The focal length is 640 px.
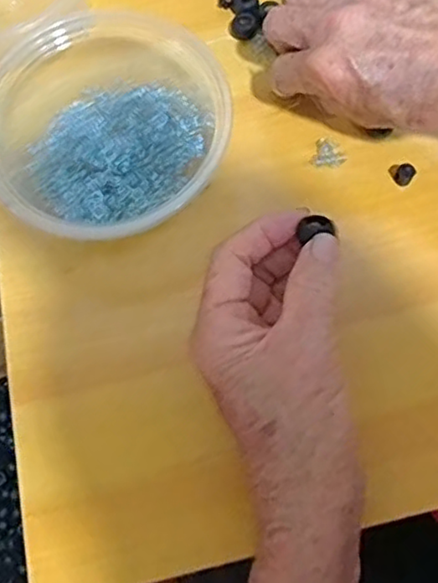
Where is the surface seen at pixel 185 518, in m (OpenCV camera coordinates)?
(-0.017, 0.108, 0.337)

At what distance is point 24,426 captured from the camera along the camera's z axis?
0.350 m

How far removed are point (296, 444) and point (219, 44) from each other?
0.267 meters

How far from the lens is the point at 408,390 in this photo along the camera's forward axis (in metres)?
0.354

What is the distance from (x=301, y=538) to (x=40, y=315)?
0.181 meters

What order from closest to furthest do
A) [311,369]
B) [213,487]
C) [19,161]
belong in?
[311,369], [213,487], [19,161]

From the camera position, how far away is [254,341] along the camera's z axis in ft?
0.947

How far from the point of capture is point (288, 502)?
0.271 m

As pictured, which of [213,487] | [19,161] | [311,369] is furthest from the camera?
[19,161]

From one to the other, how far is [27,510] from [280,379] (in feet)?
0.504

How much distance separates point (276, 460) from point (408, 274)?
148 millimetres

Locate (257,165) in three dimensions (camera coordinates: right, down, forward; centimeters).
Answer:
(2.4, -7.9, 39.2)

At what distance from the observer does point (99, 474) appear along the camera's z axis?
0.346 meters

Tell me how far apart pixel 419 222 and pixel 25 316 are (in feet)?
0.761

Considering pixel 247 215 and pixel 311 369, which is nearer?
pixel 311 369

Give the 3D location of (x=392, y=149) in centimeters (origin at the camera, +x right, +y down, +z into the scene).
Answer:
(10.5, -8.6, 38.3)

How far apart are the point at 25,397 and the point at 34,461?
0.107 feet

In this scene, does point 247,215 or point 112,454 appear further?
point 247,215

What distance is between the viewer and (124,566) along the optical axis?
33.2 centimetres

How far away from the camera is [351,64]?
308mm

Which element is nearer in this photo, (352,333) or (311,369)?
(311,369)

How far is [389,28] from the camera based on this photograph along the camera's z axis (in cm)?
30.4

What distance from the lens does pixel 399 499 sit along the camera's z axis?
33.6cm
